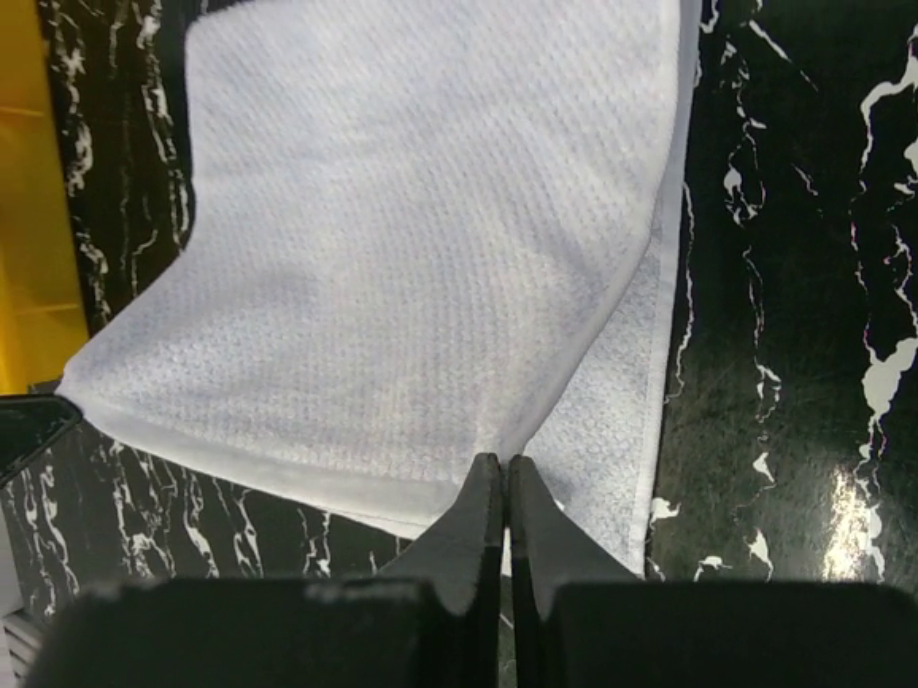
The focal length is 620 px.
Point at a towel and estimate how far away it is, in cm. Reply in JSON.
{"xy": [435, 199], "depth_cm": 23.9}
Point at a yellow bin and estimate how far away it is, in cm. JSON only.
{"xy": [43, 332], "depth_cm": 41.7}
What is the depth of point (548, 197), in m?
0.21
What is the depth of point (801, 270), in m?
0.21
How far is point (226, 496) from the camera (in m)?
0.41
